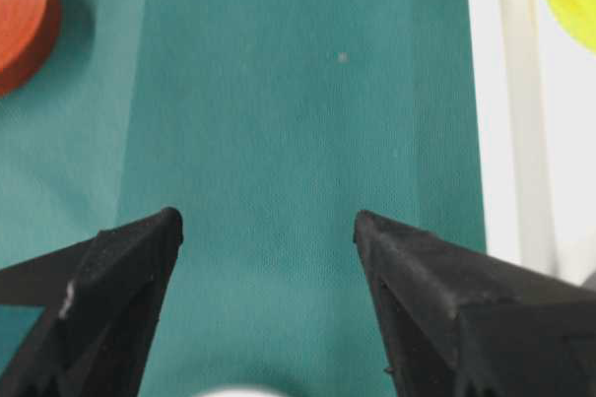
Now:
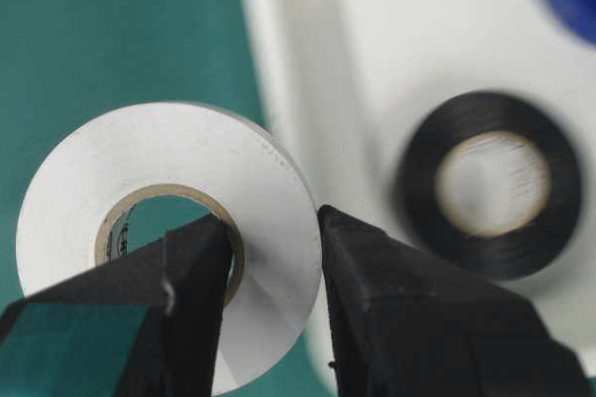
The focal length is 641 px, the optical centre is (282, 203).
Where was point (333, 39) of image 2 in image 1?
[531, 152]
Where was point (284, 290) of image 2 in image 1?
out of view
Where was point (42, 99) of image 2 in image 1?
[213, 145]
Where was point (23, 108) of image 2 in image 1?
[190, 150]
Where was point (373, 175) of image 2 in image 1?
hidden
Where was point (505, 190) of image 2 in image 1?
out of view
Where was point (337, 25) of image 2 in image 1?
[538, 137]
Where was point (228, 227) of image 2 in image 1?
on the gripper
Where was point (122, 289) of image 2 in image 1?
on the gripper
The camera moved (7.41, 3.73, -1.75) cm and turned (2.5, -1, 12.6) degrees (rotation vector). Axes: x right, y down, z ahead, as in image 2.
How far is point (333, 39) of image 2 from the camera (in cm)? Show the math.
In image 1: (531, 152)
Lens distortion: small
Without the rotation = (531, 152) rotated by (-2.5, 1, -12.6) degrees = (529, 125)
Shift in x = 529 − 333 = 196 px
Pixels from centre = 529 − 282 = 247 px
Depth = (focal length × move right − pixels from centre × move ahead) / shift = (641 × 7.41 − 247 × (-1.75)) / 196 = (4749.81 − (-432.25)) / 196 = 5182.06 / 196 = 26.4 cm
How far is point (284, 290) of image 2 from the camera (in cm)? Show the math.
In image 1: out of view, so can't triangulate
Depth ≈ 14.1 cm
